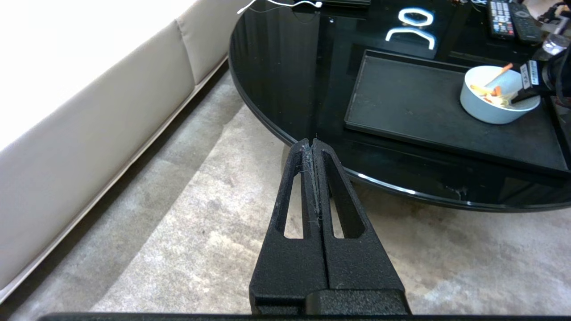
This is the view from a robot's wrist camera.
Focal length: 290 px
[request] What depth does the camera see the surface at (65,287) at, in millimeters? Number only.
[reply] 754
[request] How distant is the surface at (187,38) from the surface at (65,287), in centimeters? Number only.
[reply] 79.8
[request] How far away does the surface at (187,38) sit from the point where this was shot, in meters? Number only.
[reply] 0.937
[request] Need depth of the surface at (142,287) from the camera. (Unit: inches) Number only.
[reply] 29.3
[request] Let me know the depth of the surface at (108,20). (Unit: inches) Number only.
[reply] 32.5
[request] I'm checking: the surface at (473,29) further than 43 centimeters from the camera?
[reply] Yes.
